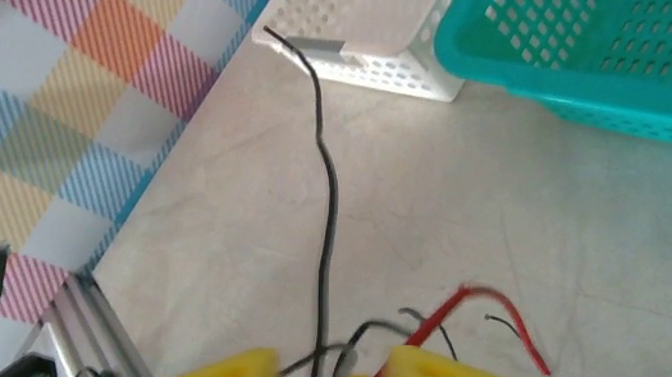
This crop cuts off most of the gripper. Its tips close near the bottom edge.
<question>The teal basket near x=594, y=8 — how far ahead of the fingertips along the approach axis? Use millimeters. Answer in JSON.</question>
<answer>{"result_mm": 291}</answer>
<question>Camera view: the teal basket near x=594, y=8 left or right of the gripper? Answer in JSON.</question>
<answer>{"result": "right"}</answer>
